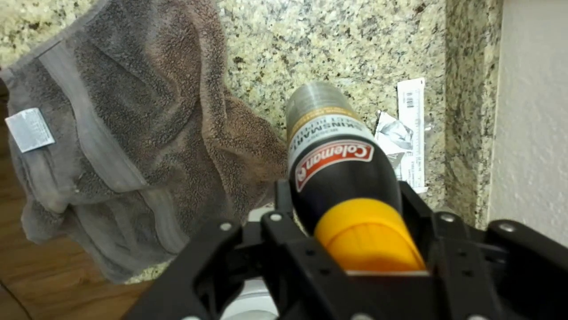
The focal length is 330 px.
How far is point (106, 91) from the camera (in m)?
0.366
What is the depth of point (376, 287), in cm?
9.0
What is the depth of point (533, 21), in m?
0.306
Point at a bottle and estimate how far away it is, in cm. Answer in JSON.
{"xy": [337, 155], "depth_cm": 14.6}
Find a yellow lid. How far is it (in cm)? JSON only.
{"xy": [368, 230], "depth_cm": 11.1}
